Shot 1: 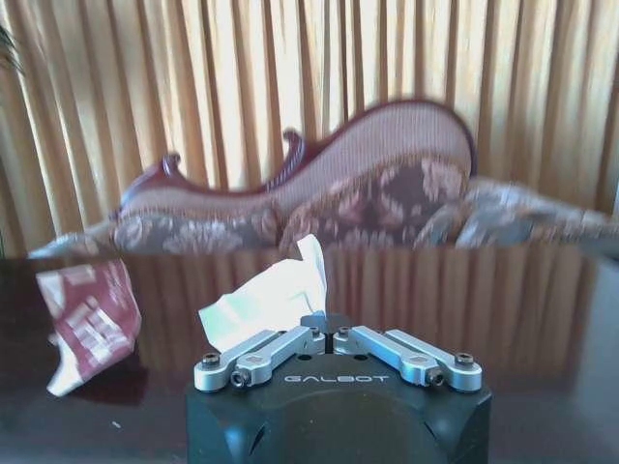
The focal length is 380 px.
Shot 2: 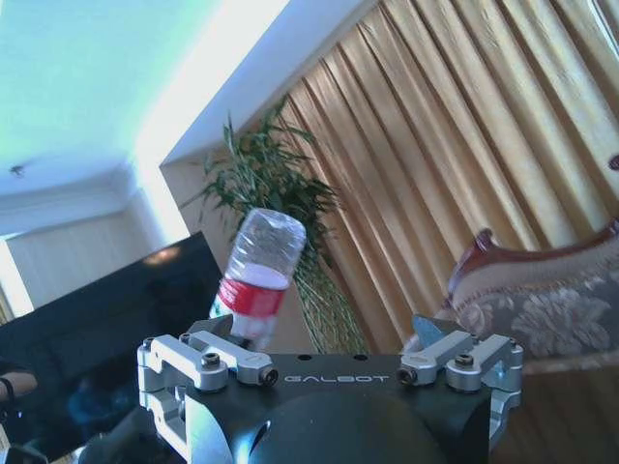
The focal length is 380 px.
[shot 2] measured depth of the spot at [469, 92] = 2.1 m.
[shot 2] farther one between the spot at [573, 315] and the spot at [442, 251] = The spot at [442, 251].
